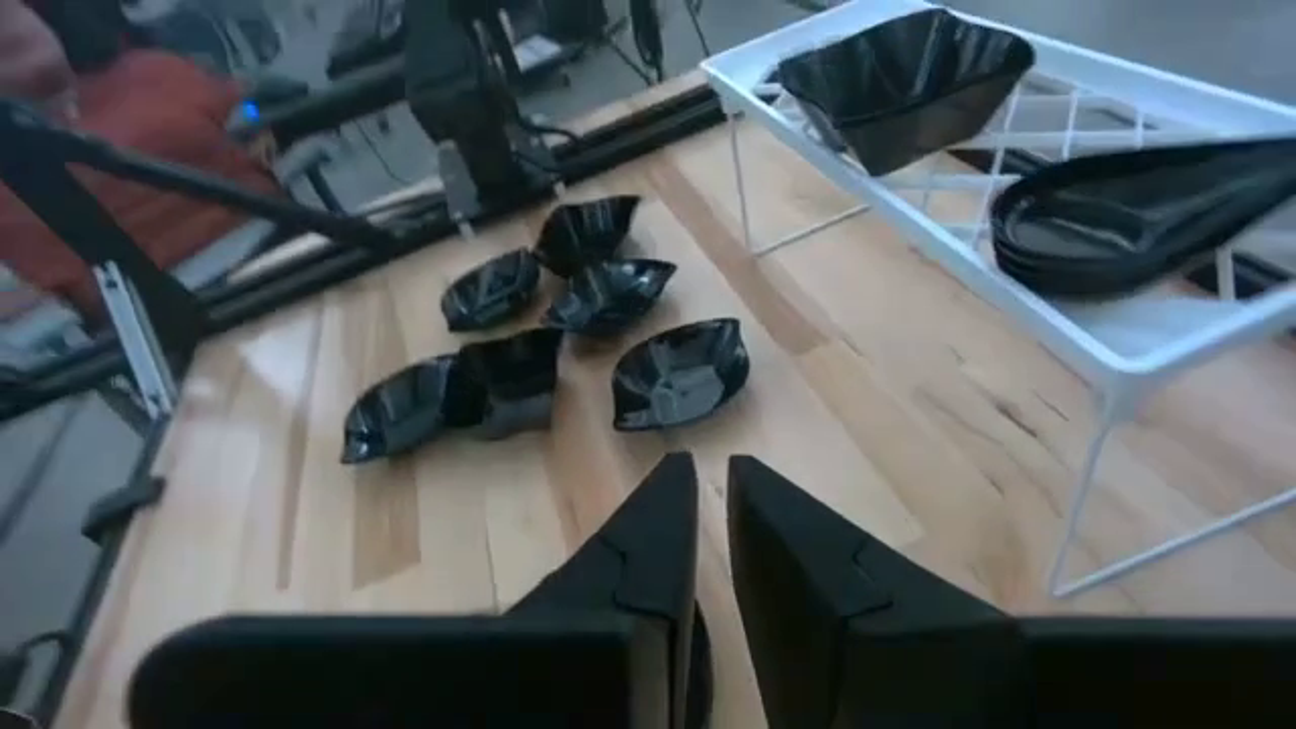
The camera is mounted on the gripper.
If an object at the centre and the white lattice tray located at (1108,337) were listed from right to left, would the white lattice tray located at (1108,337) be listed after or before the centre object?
before
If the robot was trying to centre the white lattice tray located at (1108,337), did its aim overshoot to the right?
no
